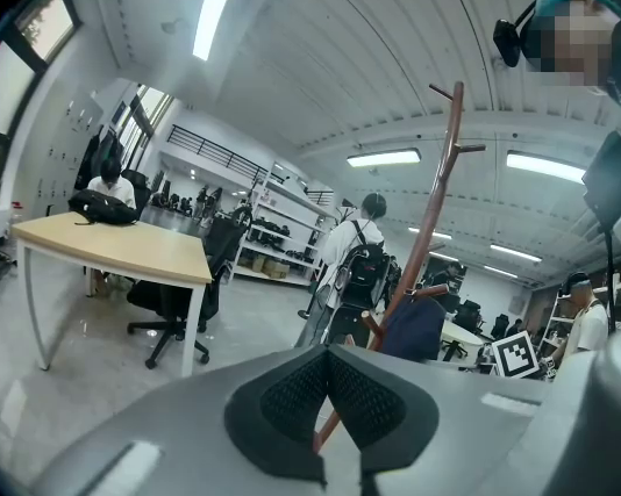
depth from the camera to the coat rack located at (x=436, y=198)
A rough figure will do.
Looks like 0.3 meters.
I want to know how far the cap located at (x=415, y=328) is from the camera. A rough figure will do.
The depth is 0.3 meters.
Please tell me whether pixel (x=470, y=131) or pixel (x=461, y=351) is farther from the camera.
Pixel (x=461, y=351) is more distant.
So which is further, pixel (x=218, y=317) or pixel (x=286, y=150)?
I think pixel (x=286, y=150).
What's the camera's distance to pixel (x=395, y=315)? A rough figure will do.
Around 0.3 meters.
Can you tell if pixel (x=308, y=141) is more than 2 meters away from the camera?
Yep.
